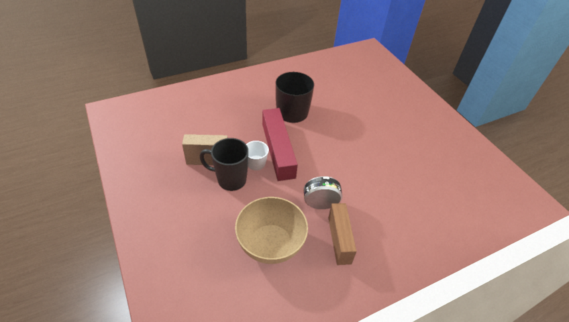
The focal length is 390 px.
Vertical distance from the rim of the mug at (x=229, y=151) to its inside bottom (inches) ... 4
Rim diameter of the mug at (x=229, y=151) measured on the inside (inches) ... 3
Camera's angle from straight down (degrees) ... 42
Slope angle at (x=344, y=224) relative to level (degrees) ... 0
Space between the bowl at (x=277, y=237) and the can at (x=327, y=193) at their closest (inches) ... 2
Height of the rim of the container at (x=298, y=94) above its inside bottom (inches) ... 4
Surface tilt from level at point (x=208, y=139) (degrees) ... 0
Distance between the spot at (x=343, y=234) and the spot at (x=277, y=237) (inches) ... 6
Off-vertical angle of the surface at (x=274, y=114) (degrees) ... 90
